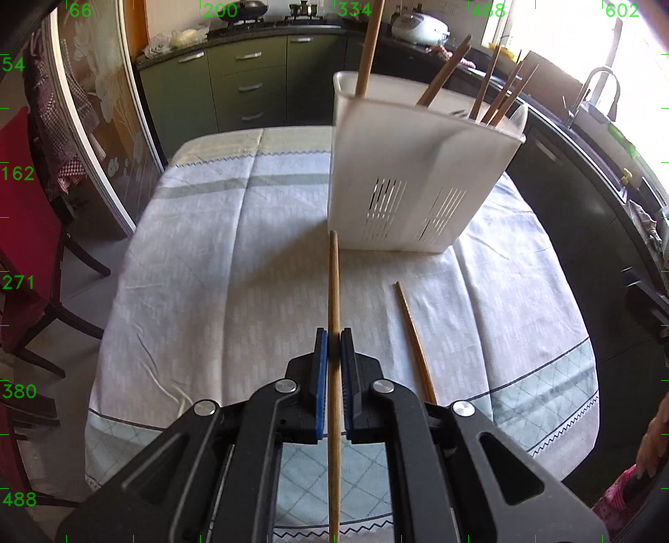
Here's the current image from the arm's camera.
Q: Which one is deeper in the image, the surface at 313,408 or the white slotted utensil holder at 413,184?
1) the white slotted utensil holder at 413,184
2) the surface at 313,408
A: 1
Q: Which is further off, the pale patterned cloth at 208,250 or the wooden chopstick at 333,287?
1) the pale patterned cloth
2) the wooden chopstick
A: 1
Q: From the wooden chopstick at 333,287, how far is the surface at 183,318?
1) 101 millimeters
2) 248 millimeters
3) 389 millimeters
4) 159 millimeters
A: 4
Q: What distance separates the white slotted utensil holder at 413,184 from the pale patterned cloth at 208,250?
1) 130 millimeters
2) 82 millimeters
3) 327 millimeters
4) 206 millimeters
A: 4
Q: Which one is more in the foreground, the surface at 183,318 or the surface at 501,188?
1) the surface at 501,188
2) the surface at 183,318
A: 2
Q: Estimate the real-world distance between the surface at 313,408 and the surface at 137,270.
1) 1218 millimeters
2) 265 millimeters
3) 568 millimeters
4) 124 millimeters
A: 2
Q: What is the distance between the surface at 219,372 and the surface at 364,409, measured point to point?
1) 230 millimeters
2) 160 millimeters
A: 2
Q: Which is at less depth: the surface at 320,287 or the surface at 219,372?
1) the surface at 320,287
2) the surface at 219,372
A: 2
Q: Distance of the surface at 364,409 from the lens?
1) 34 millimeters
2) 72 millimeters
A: 2
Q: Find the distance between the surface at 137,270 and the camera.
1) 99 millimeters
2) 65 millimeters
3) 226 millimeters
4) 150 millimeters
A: 3
